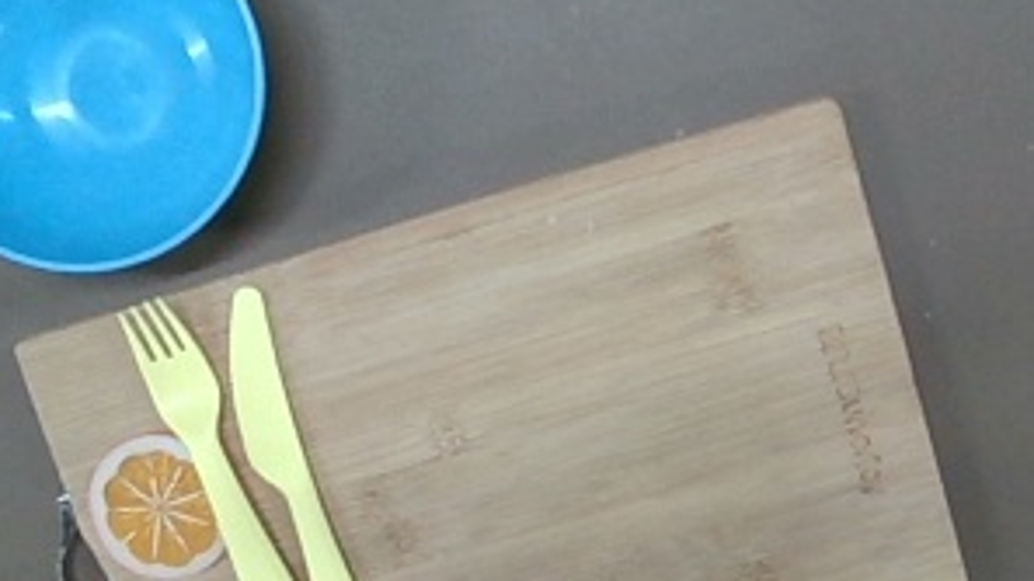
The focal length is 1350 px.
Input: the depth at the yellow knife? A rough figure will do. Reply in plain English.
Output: That's 52 centimetres.
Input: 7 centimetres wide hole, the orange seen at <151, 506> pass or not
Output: yes
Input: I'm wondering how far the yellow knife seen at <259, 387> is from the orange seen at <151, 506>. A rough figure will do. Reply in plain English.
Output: approx 6 centimetres
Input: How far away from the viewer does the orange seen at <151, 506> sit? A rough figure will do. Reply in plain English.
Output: Close to 52 centimetres.
